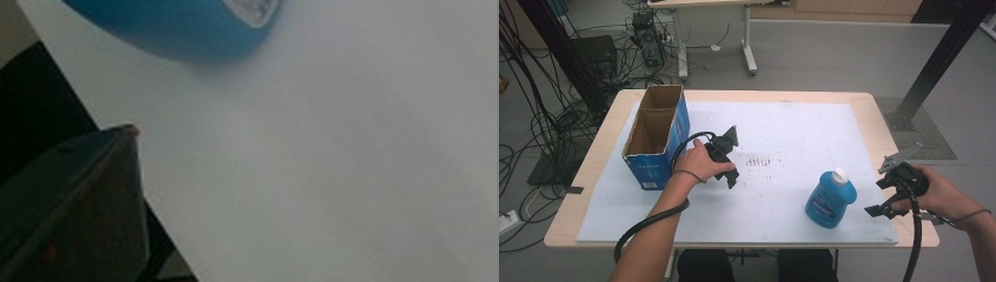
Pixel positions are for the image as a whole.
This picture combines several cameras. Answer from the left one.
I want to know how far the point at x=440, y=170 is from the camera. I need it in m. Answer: 0.191 m
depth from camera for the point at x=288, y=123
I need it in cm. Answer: 21.0 cm
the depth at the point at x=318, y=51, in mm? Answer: 206 mm
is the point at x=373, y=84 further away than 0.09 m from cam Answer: yes
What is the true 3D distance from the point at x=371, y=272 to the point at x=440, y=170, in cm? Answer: 4.1 cm
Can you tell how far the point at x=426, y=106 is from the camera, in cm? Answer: 19.3 cm
